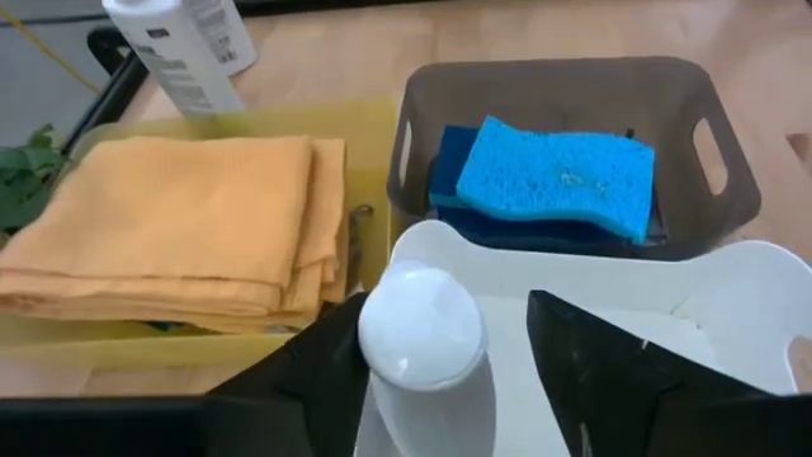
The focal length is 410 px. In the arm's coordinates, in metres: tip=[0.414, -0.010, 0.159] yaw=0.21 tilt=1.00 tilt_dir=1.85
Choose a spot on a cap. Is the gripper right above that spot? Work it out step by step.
Cap: at (421, 323)
Where the gripper would land: (447, 304)
Gap right in the picture ≈ -0.005 m
Gap up in the picture ≈ -0.014 m
Picture right, in the arm's axes = (cos(yaw), sin(yaw)) = (cos(0.21), sin(0.21)) = (0.978, 0.208)
Picture up, in the arm's axes = (-sin(yaw), cos(yaw)) = (-0.208, 0.978)
Move = gap right · picture right + gap up · picture up = -0.005 · (0.978, 0.208) + (-0.014) · (-0.208, 0.978) = (-0.002, -0.015) m
Goal = tip + move = (0.414, -0.010) + (-0.002, -0.015) = (0.412, -0.025) m
Distance to move = √((-0.002)² + (-0.015)²) = 0.015 m
Lined up (within 0.02 m)? 0.015 < 0.02, so yes
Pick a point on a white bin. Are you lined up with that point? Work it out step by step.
White bin: at (749, 292)
Where the gripper would land: (447, 304)
Gap right in the picture ≈ 0.154 m
Gap up in the picture ≈ 0.050 m
Picture right, in the arm's axes = (cos(yaw), sin(yaw)) = (cos(0.21), sin(0.21)) = (0.978, 0.208)
Picture up, in the arm's axes = (-sin(yaw), cos(yaw)) = (-0.208, 0.978)
Move = gap right · picture right + gap up · picture up = 0.154 · (0.978, 0.208) + 0.050 · (-0.208, 0.978) = (0.140, 0.081) m
Goal = tip + move = (0.414, -0.010) + (0.140, 0.081) = (0.554, 0.071) m
Distance to move = √(0.140² + 0.081²) = 0.162 m
Lined up (within 0.02 m)? 0.162 ≥ 0.02, so no
